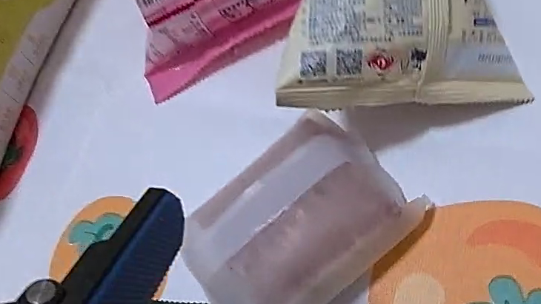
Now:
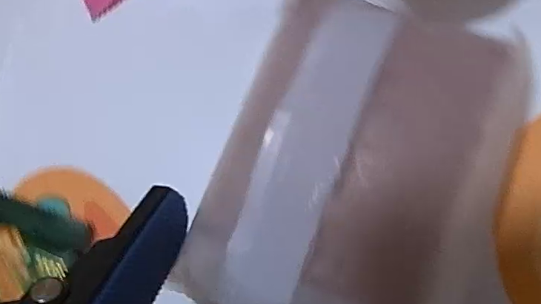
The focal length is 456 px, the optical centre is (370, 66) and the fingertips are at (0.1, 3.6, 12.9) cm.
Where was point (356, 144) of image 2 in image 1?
[288, 221]
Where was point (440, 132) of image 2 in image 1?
[330, 224]
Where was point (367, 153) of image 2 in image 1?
[292, 227]
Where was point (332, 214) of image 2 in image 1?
[266, 254]
